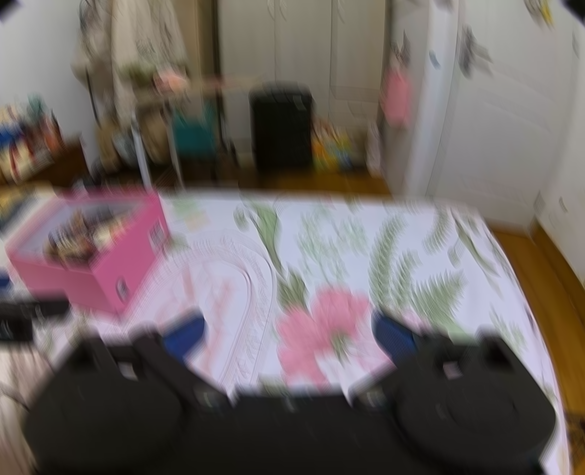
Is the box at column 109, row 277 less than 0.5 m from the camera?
yes

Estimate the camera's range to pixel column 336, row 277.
0.411 m

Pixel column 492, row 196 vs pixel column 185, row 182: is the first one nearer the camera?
yes

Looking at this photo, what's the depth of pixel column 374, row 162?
1.702 m

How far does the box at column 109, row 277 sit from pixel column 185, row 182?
1.349 m

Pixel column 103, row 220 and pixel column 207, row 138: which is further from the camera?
pixel column 207, row 138

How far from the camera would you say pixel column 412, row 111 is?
1.112 m

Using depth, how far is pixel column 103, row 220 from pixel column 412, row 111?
1.343 m

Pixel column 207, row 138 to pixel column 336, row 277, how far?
1.456 m

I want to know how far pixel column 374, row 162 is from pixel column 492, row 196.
0.818 m

